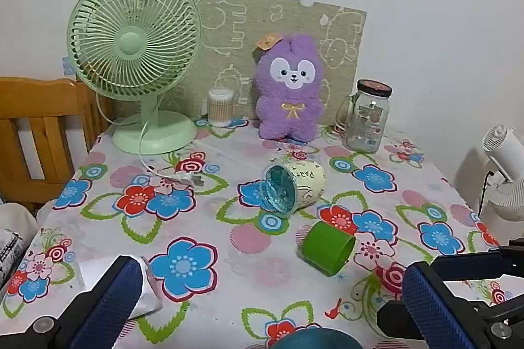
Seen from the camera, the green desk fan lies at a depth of 39.3 centimetres.
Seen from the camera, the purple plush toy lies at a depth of 59.9 centimetres.
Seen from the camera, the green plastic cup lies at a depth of 33.9 centimetres.
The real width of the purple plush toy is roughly 12.3 centimetres.
